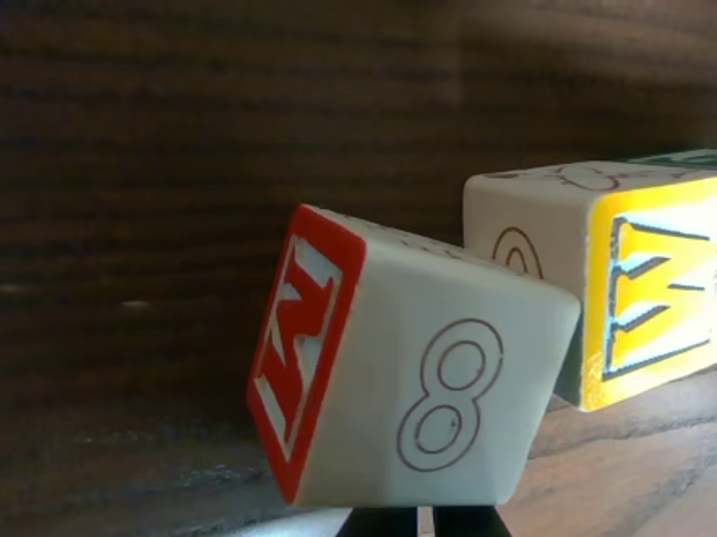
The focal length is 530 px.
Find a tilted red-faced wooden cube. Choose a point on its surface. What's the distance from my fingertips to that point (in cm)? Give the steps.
Where the fingertips would meet: at (420, 479), depth ≈ 9.5 cm
Tilted red-faced wooden cube: at (388, 382), depth ≈ 5.6 cm
Ahead = object depth - fingertip depth = 5.6 - 9.5 = -3.9 cm
Right of the fingertips ≈ -0.3 cm
Down from the fingertips ≈ -2.4 cm
Straight-line distance = √(ahead² + right² + down²) = √((-3.9)² + (-0.3)² + (-2.4)²) = 4.6 cm
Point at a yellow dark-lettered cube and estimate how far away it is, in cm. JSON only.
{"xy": [657, 292], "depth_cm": 7.1}
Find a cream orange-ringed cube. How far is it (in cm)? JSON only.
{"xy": [528, 244], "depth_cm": 7.3}
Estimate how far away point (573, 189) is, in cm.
6.9
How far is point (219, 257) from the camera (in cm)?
7.3
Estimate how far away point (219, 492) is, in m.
0.083
